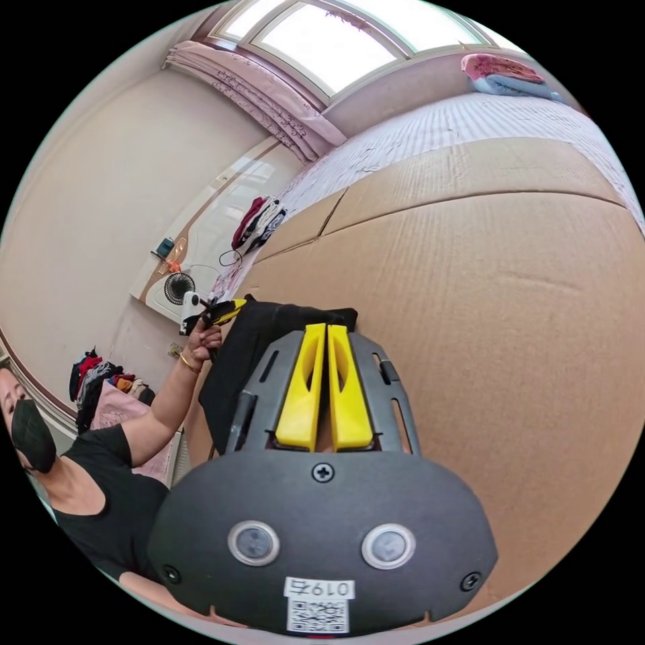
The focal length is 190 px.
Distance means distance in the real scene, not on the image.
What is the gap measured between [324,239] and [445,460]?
41.5 centimetres

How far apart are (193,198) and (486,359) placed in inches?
71.16

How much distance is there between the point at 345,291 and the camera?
0.840 ft

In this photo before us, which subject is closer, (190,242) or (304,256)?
(304,256)

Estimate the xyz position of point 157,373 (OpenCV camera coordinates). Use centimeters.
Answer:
(-129.2, 36.3, 109.6)

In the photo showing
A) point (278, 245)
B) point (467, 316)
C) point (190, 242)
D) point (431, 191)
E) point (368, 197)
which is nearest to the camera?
point (467, 316)

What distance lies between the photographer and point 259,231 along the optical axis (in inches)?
35.16

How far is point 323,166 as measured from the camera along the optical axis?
108.6cm

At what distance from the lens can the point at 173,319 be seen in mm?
1082

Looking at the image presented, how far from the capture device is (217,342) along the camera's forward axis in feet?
1.348

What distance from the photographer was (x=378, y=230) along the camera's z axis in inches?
10.73

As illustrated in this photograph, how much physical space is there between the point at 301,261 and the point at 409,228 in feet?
0.833

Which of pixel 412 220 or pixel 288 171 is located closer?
pixel 412 220

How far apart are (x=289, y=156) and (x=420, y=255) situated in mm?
2104

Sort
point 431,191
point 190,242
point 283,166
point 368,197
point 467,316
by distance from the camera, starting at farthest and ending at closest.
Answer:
point 283,166, point 190,242, point 368,197, point 431,191, point 467,316

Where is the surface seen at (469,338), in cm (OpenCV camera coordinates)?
(11.2, 0.9, 12.1)

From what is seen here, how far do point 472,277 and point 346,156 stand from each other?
1215mm

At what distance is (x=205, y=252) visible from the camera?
1159 mm

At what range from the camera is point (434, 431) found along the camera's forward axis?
0.109 m

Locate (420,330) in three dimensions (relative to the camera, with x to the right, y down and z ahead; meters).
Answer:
(0.085, 0.004, 0.156)

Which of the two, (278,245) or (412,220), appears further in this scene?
(278,245)

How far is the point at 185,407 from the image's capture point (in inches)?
16.02

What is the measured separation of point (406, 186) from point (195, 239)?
1.420m
